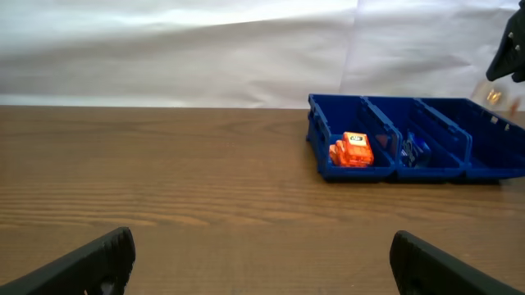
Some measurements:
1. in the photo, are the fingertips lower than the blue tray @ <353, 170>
yes
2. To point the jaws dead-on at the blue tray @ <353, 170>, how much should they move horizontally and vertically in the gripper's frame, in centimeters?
right 11.9 centimeters; down 12.1 centimeters
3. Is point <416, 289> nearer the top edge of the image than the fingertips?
no
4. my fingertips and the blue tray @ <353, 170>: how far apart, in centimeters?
30.7 centimeters
